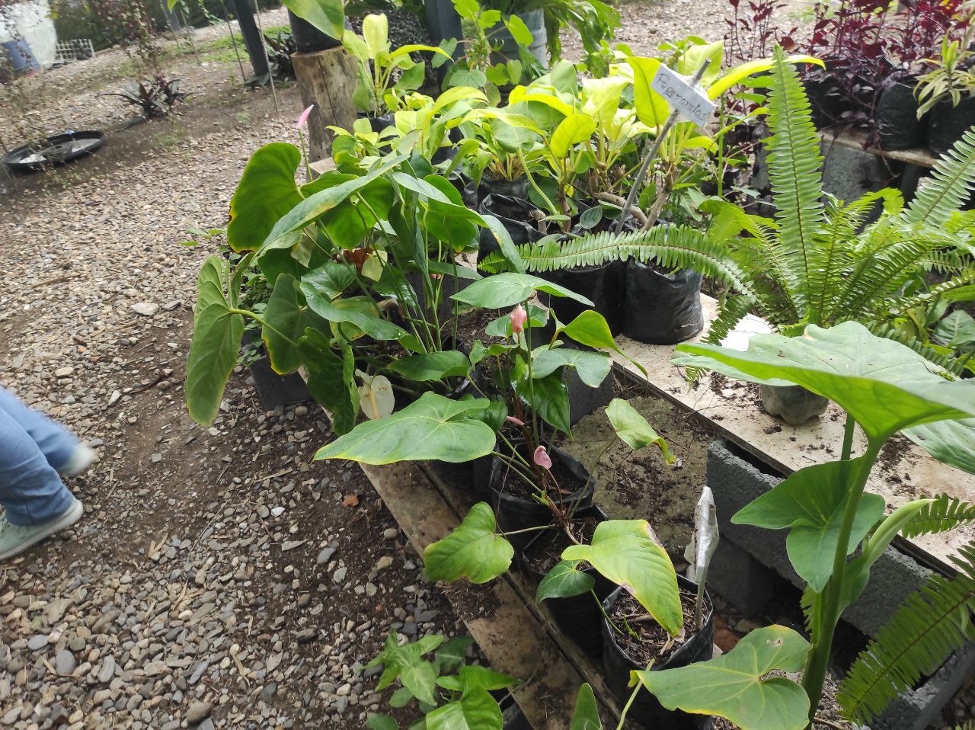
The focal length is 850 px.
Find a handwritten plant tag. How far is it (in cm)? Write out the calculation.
Pixel: (682, 96)
Opposite edges: (656, 72), (710, 119)
Size in pixels = sqrt((710 - 656)^2 + (119 - 72)^2) = 72 px
Real size: about 11.0 cm
Distance from the camera = focal length * real size / size in pixels = 850 * 11.0 / 72 = 129.9 cm
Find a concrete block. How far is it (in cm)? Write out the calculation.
Pixel: (773, 542)
Opposite edges: (707, 475), (898, 605)
Size in pixels = sqrt((898 - 707)^2 + (605 - 475)^2) = 231 px
Real size: about 35.3 cm
Distance from the camera = focal length * real size / size in pixels = 850 * 35.3 / 231 = 129.9 cm
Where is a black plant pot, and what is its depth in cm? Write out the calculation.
Pixel: (574, 606)
Opposite edges: (577, 510), (590, 655)
Size in pixels = sqrt((590 - 577)^2 + (655 - 510)^2) = 146 px
Real size: about 20.0 cm
Distance from the camera = focal length * real size / size in pixels = 850 * 20.0 / 146 = 116.4 cm
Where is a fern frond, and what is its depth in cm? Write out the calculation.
Pixel: (639, 249)
Opposite edges: (487, 257), (744, 272)
Size in pixels = sqrt((744 - 487)^2 + (272 - 257)^2) = 257 px
Real size: about 39.7 cm
Distance from the camera = focal length * real size / size in pixels = 850 * 39.7 / 257 = 131.3 cm
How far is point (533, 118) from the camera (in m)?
1.560
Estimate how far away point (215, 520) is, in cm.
185.3
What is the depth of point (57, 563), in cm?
181.6
